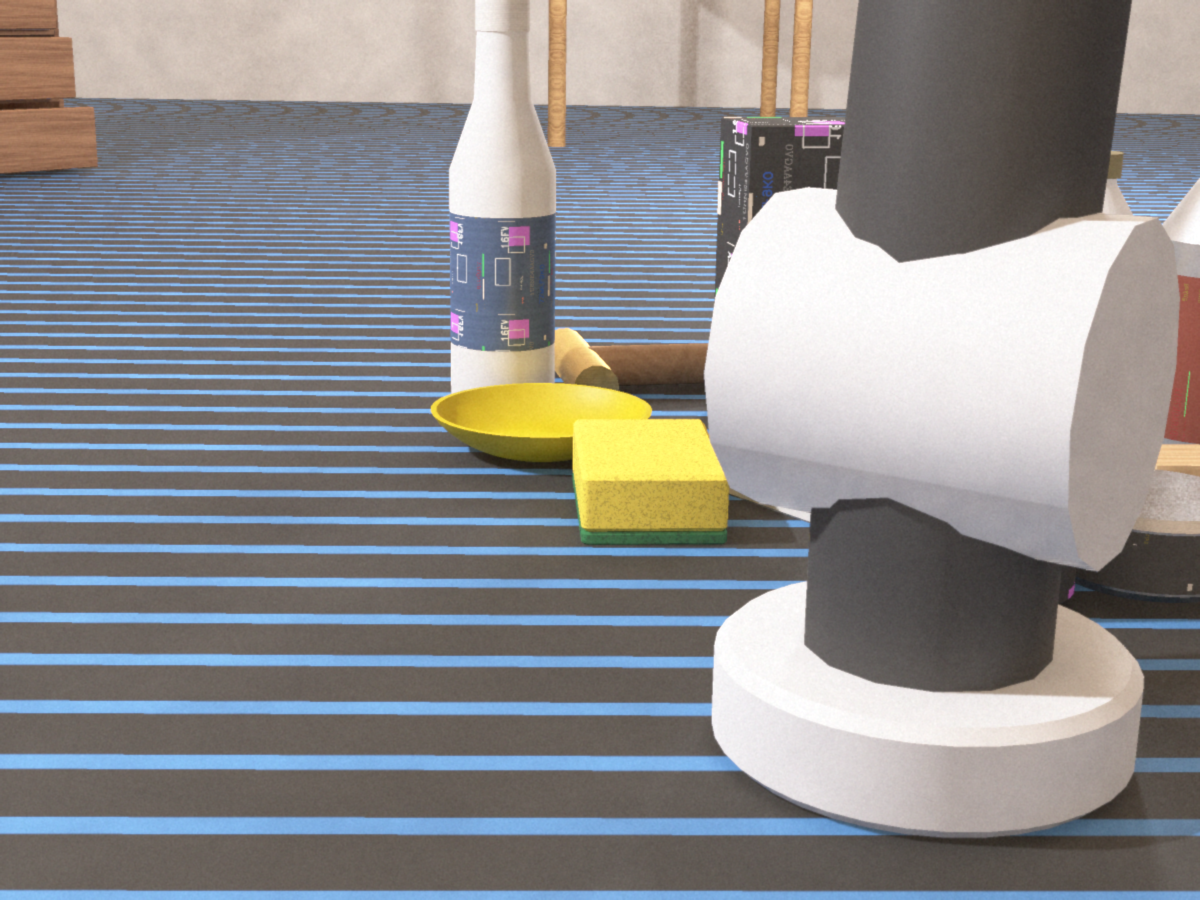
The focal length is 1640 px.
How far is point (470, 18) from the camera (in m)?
3.46
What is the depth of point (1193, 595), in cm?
66.1
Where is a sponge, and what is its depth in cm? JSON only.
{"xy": [648, 483], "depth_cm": 71.7}
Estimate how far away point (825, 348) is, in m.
0.47
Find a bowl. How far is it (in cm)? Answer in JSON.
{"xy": [530, 417], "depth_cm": 91.2}
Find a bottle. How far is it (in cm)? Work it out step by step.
Pixel: (502, 217)
Endpoints: (450, 197), (555, 197)
Size in pixels = 555 - 450 = 105 px
Real size ~ 5.8 cm
Distance = focal length * real size / size in pixels = 1640 * 5.8 / 105 = 90.6 cm
